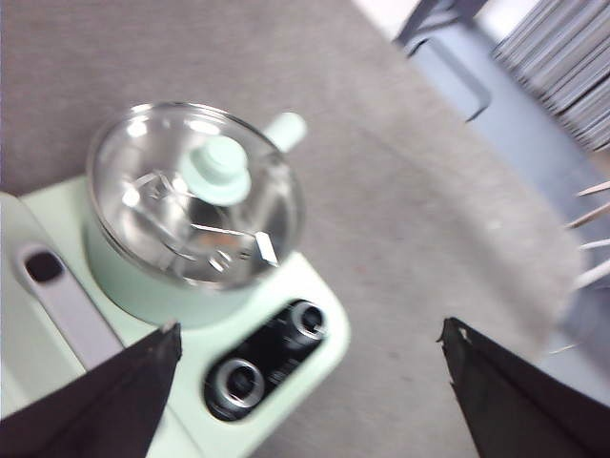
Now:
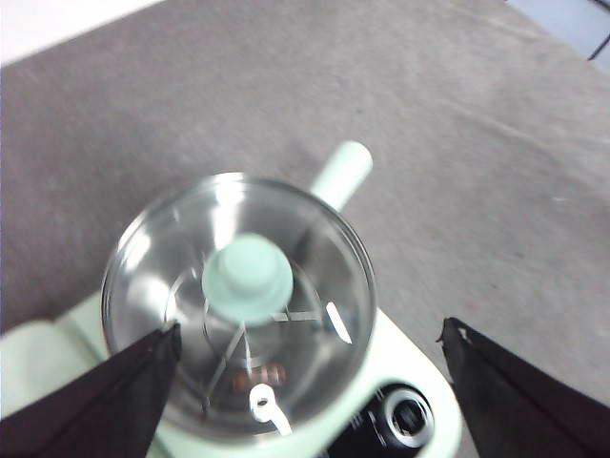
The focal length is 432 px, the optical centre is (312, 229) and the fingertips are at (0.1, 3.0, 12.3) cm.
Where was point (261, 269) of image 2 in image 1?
[233, 162]
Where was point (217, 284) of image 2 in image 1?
[193, 170]
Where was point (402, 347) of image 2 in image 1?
[310, 277]
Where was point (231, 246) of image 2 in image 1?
[214, 139]
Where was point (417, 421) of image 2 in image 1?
[318, 322]
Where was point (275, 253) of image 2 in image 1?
[244, 156]
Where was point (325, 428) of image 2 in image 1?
[245, 325]
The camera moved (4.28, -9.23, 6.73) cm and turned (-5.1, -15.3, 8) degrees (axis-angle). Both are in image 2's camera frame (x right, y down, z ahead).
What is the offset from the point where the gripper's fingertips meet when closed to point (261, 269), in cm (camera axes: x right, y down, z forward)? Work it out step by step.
Match in image 1: (233, 162)
Lens distortion: small
With the camera's turn undone = (233, 162) rotated by (5.1, 15.3, -8) degrees = (337, 127)
Shift in y = 127 - 269 = -142 px
Pixels from centre = 127 - 229 = -102 px
Depth = (focal length · move down - pixels from centre · move ahead) / shift = (432 · (-9.23) - (-102) · 6.73) / (-142) = (-3987.36 - (-686.46)) / (-142) = -3300.9 / (-142) = 23.2 cm
Right of the camera = (x - centre x) · depth / focal length = (261 - 312) · 23.2 / 432 = -2.7 cm
Down from the camera = (y - centre y) · depth / focal length = (269 - 229) · 23.2 / 432 = 2.1 cm
From the fingertips = (right, down, depth) - fingertips = (-2.7, 2.1, 23.2) - (0.1, 3.0, 12.3) = (-2.8, -0.9, 10.9) cm
If I closed now, would that point be between the fingertips? no
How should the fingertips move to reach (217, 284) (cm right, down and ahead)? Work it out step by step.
Match in image 1: (193, 170)
Lens distortion: small
With the camera's turn undone = (193, 170) rotated by (5.1, 15.3, -8) degrees = (301, 142)
Shift in y = 142 - 284 = -142 px
Pixels from centre = 142 - 229 = -87 px
Depth = (focal length · move down - pixels from centre · move ahead) / shift = (432 · (-9.23) - (-87) · 6.73) / (-142) = (-3987.36 - (-585.51)) / (-142) = -3401.85 / (-142) = 24.0 cm
Right of the camera = (x - centre x) · depth / focal length = (217 - 312) · 24.0 / 432 = -5.3 cm
Down from the camera = (y - centre y) · depth / focal length = (284 - 229) · 24.0 / 432 = 3.1 cm
From the fingertips = (right, down, depth) - fingertips = (-5.3, 3.1, 24.0) - (0.1, 3.0, 12.3) = (-5.4, 0.1, 11.7) cm
If I closed now, would that point be between the fingertips? no
